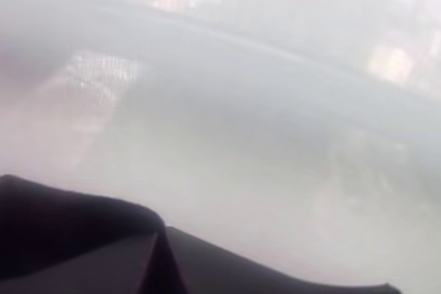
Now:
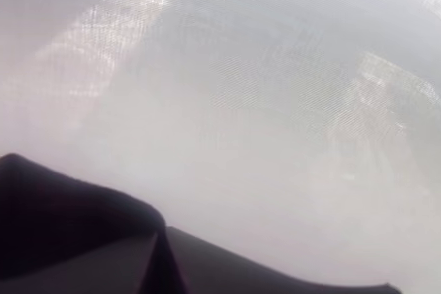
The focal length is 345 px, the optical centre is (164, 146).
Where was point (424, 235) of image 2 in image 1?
[348, 241]
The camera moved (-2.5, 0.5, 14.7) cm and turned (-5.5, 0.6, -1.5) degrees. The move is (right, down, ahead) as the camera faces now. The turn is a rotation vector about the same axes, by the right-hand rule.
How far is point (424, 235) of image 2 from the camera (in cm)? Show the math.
Match in image 1: (348, 241)
Lens distortion: too large to triangulate
Depth ≈ 26.7 cm
